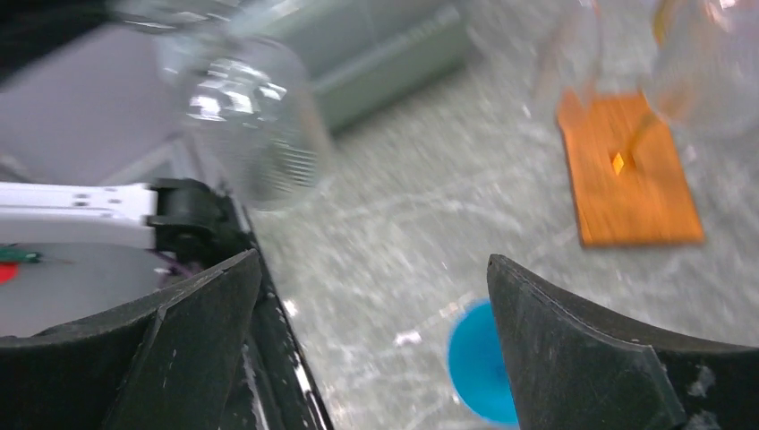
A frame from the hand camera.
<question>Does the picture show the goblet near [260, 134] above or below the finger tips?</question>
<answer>In the picture, the goblet near [260, 134] is above the finger tips.</answer>
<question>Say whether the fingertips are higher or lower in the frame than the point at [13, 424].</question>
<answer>In the frame, the fingertips appear higher than the point at [13, 424].</answer>
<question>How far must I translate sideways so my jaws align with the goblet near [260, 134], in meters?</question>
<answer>About 0.054 meters to the left.</answer>
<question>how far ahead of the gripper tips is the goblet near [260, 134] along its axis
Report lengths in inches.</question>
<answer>2.5 inches along the approach axis.</answer>
